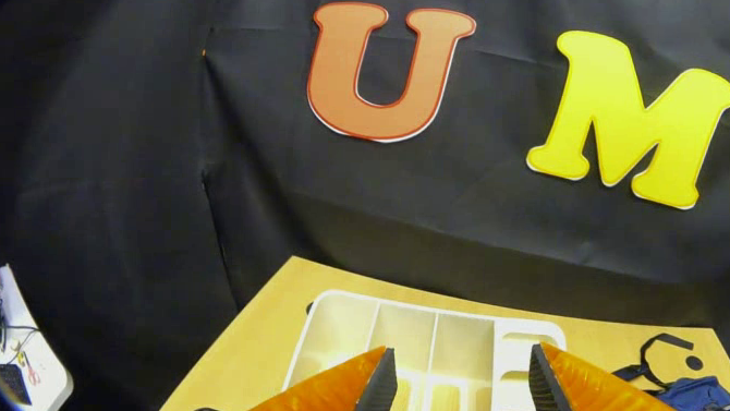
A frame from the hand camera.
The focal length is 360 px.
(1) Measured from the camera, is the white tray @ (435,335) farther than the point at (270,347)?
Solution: no
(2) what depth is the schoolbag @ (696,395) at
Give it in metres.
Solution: 0.279 metres
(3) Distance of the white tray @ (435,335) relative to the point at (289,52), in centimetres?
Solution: 58.2 centimetres
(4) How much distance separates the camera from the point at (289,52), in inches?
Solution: 22.8 inches
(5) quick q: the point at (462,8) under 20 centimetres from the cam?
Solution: no
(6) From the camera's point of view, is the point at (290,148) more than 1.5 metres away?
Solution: no
